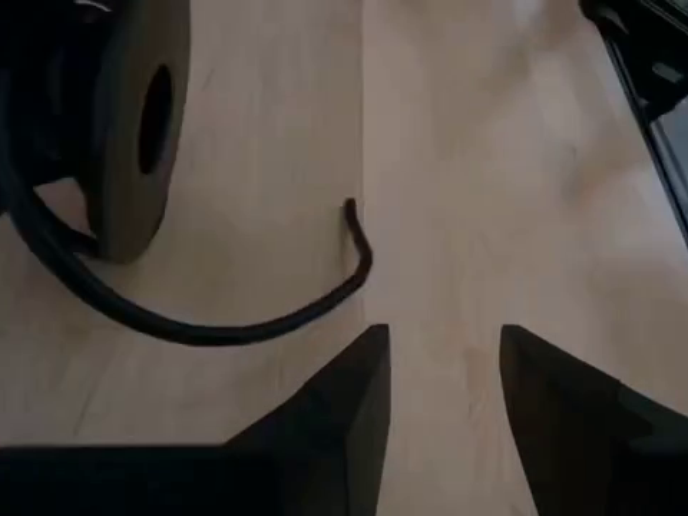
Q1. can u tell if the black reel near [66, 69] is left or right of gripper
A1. left

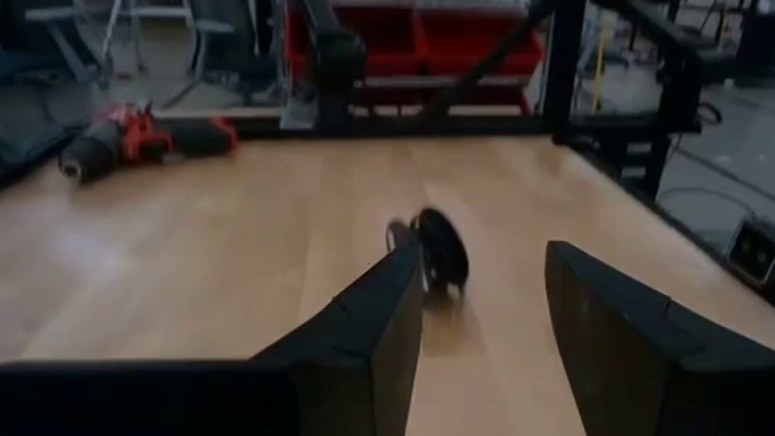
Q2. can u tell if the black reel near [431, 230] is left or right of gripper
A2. left

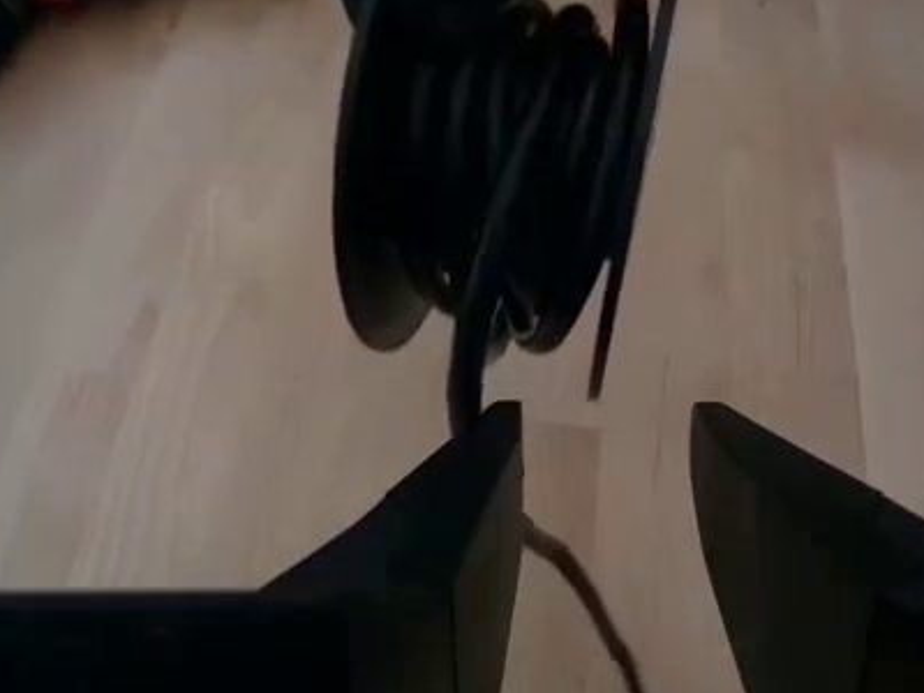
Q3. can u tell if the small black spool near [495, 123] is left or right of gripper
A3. left

